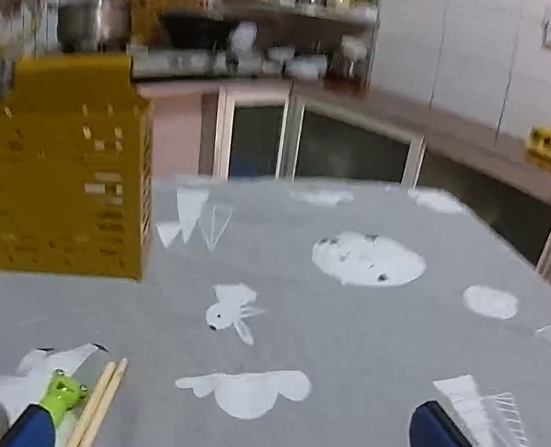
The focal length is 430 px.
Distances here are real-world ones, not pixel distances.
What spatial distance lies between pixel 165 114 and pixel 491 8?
1.359 meters

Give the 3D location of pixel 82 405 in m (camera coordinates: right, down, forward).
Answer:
(-0.107, 0.100, 0.208)

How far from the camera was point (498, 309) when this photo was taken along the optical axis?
36.0 centimetres

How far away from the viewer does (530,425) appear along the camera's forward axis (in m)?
0.234

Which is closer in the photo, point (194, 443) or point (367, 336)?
point (194, 443)

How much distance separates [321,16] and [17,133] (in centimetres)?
176.2

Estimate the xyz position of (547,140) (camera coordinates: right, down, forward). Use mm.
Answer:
(907, -300, 1212)

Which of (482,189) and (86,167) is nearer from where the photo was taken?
(86,167)

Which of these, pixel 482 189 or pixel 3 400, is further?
pixel 482 189

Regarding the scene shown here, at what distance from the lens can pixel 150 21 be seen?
1575 mm

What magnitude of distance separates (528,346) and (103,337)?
338mm

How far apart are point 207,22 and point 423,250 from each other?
1.255 m

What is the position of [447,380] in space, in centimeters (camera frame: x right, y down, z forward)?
(12.2, 10.5, 26.9)

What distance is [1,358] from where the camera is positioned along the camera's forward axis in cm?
22.4

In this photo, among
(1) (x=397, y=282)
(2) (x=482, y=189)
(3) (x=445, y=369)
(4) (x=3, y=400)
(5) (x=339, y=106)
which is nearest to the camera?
(4) (x=3, y=400)

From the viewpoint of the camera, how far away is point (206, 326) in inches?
11.29

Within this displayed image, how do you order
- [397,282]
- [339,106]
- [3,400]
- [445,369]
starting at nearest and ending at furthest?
[3,400]
[445,369]
[397,282]
[339,106]

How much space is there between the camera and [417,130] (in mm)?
1247

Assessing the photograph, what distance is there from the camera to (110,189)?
0.973ft

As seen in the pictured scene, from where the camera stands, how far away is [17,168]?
10.87 inches

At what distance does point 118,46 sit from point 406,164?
97.6cm

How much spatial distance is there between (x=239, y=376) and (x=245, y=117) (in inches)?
51.87

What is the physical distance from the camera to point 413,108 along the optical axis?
152.1 cm
